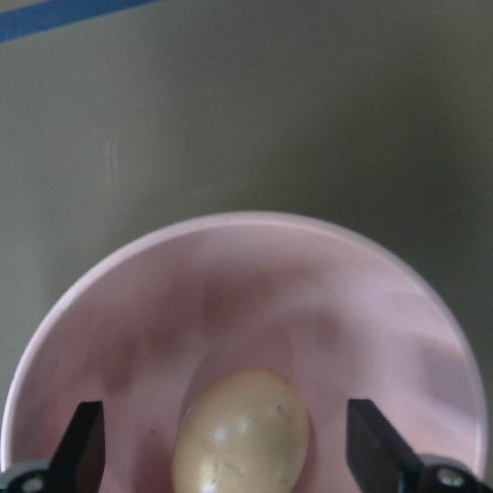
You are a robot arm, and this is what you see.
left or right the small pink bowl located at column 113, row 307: left
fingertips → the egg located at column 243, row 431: 1.1 cm
